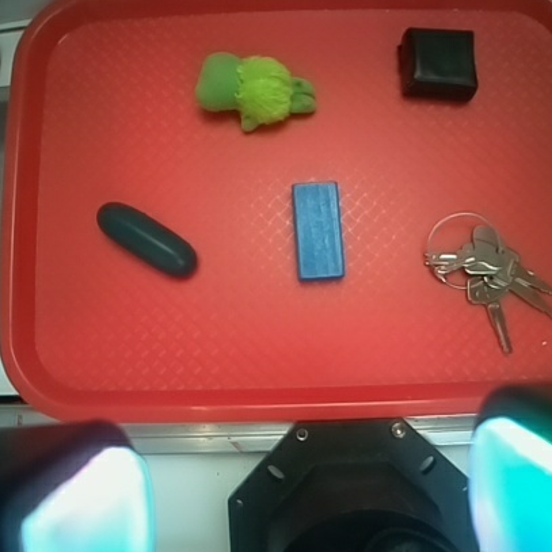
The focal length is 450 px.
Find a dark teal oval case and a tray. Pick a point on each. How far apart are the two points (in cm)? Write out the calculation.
Dark teal oval case: at (148, 240), depth ≈ 27.9 cm
Tray: at (53, 356), depth ≈ 28.9 cm
Difference across the image ≈ 10.1 cm
Depth difference = 28.9 - 27.9 = 1.0 cm
Distance = √(difference across the image² + depth difference²) = √(10.1² + 1.0²) = 10.1 cm
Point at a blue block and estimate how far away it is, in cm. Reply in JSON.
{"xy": [319, 228], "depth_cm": 28.7}
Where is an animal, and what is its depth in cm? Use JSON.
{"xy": [252, 87], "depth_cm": 27.9}
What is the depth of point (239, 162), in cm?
30.2
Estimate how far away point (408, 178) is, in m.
0.301
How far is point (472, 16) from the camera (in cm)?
31.1
